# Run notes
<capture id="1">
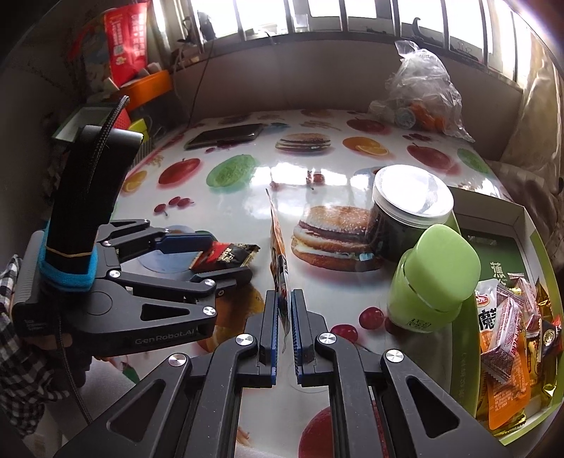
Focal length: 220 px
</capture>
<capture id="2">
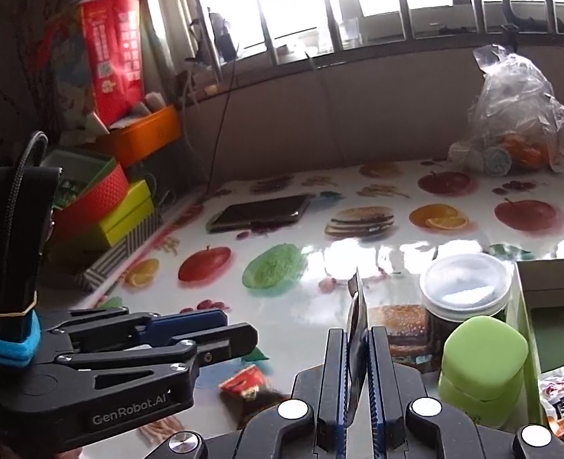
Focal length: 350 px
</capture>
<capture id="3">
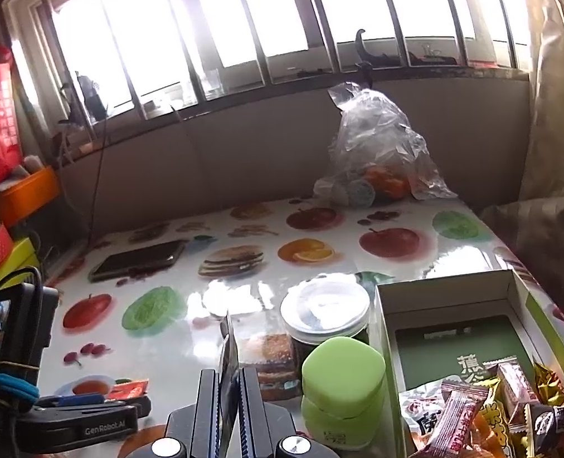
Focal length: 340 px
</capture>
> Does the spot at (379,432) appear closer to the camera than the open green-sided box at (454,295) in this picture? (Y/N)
Y
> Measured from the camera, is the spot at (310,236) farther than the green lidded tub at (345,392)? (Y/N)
Y
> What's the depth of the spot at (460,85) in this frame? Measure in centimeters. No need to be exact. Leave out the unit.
60
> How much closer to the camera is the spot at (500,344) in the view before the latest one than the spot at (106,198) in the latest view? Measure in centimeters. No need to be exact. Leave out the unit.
55
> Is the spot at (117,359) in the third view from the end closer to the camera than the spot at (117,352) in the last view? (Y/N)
Y
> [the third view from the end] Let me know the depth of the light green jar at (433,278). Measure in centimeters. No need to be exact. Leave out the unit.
9
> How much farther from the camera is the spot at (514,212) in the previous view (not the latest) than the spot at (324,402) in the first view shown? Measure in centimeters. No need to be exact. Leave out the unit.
27
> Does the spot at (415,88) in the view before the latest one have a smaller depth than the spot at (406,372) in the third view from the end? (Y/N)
N
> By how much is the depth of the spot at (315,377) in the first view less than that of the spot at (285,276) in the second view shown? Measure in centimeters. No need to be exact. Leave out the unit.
35
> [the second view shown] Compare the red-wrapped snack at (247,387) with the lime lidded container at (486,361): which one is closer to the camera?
lime lidded container
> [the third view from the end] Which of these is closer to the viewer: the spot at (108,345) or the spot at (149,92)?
spot at (108,345)
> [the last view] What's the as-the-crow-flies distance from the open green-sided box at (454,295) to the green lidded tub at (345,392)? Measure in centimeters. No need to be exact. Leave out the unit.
18
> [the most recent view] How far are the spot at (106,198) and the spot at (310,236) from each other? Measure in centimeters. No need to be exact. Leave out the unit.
49
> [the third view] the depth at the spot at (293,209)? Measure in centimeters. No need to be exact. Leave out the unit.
62
